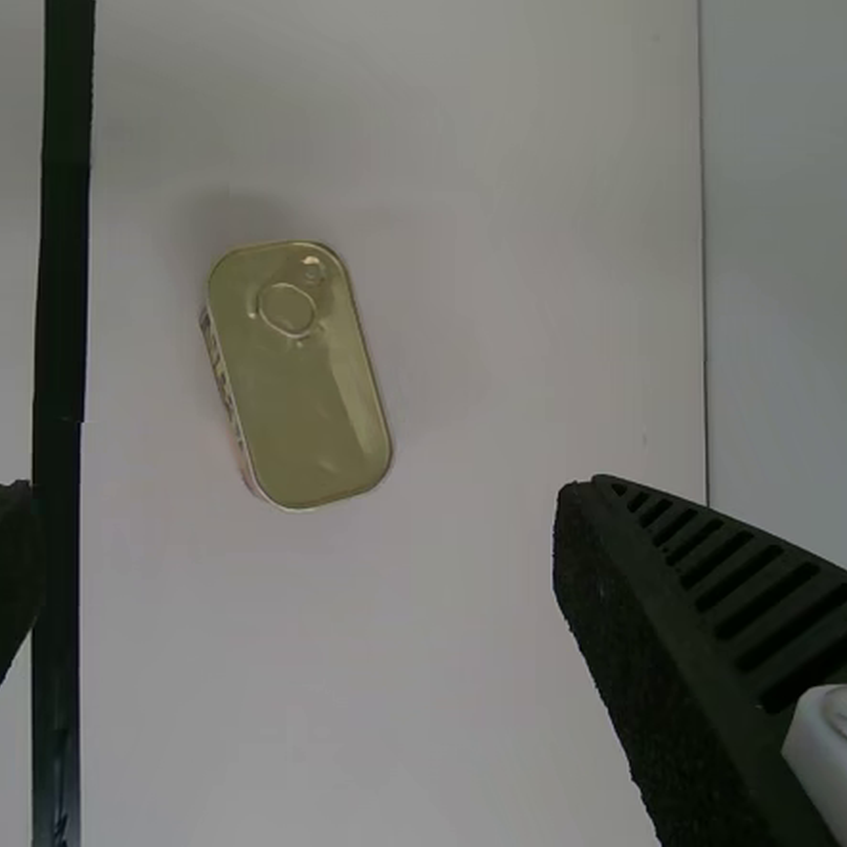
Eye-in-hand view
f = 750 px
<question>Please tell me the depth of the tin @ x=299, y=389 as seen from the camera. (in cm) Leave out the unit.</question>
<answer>28.2</answer>
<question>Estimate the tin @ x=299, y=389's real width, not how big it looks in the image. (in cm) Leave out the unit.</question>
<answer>5.8</answer>
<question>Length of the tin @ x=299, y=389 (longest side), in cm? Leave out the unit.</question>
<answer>9.9</answer>
